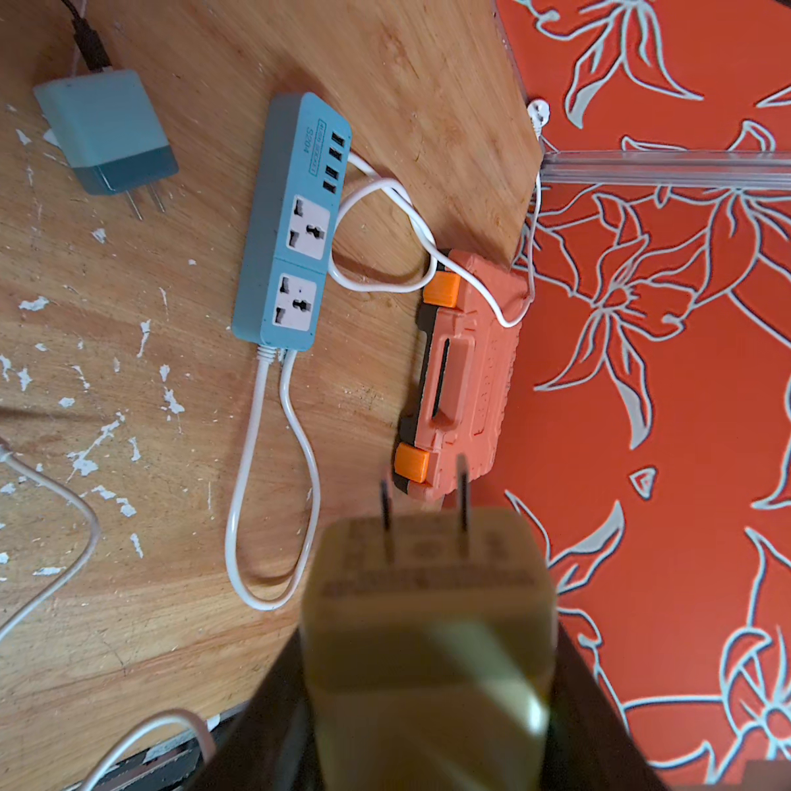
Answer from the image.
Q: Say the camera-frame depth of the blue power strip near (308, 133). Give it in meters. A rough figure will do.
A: Approximately 0.29 meters.
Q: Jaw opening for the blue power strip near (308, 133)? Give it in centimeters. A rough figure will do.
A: Approximately 6 centimeters.
